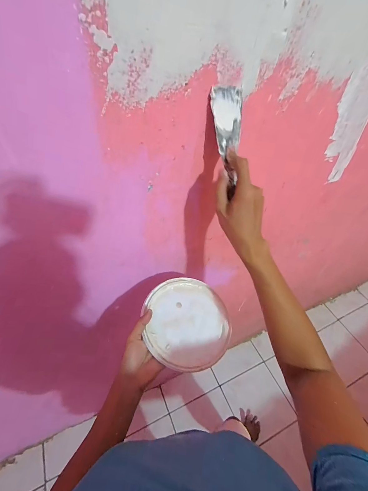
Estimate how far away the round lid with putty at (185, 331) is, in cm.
46.2
